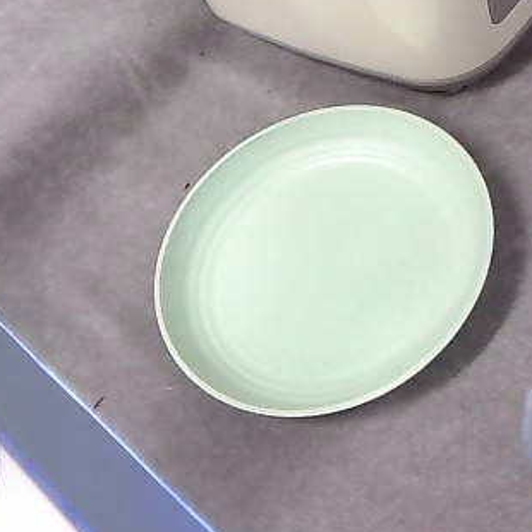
Width-wise, the plate comes in at 0.197 meters.
Looking through the camera, the plate is about 0.450 meters away.
